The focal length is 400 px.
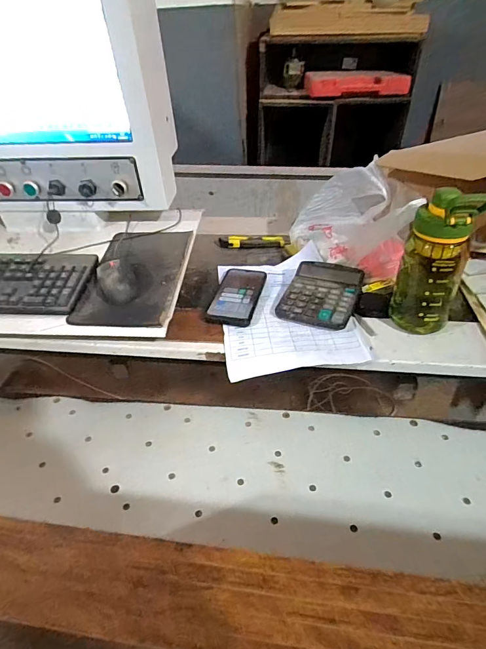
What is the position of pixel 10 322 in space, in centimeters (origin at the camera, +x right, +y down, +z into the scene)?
(-36.2, -0.3, 61.5)

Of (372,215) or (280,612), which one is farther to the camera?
(372,215)

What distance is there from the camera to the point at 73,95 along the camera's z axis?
2.057 feet

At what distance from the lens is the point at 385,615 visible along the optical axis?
9.66 inches

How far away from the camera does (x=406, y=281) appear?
571 mm

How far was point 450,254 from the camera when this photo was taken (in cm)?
51.9

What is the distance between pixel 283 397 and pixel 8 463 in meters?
1.26

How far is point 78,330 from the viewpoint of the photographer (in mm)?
597

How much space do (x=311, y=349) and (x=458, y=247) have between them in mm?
235

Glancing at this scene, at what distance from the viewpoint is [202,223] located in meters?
0.98

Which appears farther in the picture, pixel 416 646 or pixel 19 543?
pixel 19 543

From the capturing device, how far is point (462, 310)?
0.64 m

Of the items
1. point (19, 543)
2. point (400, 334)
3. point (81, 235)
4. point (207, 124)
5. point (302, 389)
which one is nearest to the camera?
point (19, 543)

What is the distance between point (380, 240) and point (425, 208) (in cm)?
13.7

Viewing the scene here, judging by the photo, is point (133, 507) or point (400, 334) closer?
point (133, 507)

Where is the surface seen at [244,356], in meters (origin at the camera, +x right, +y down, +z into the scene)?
(0.002, 0.046, 0.578)

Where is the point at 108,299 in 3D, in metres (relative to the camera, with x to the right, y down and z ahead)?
(-0.211, -0.040, 0.620)

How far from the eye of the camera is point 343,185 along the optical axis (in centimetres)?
70.8

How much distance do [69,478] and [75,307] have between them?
0.26 metres

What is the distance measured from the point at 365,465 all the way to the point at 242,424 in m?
0.19

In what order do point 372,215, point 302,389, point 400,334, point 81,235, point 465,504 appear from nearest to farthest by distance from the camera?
point 465,504 < point 400,334 < point 372,215 < point 81,235 < point 302,389

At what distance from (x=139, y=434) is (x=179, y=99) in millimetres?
1282

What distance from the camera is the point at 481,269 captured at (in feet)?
2.57
